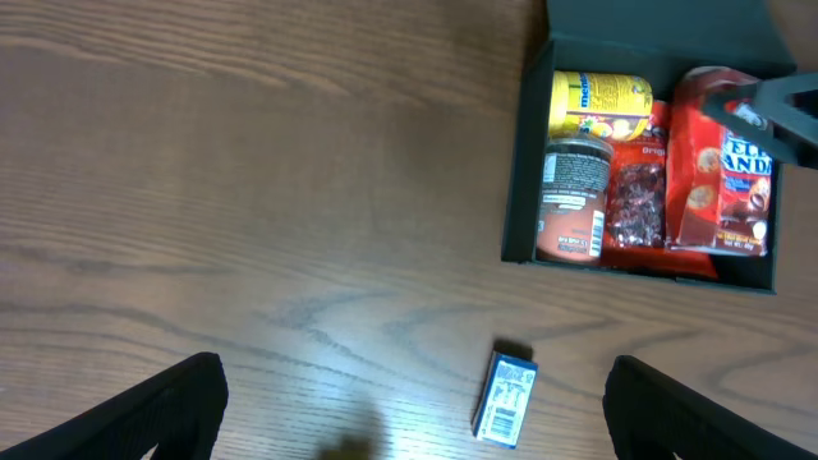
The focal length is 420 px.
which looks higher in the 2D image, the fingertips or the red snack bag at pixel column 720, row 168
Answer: the red snack bag at pixel column 720, row 168
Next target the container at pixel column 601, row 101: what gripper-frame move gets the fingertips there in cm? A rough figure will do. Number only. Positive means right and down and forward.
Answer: 16, -2, 28
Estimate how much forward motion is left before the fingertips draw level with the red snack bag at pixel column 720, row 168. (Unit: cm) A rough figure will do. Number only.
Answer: 23
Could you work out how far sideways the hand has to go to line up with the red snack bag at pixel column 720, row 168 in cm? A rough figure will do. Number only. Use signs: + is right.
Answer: 24
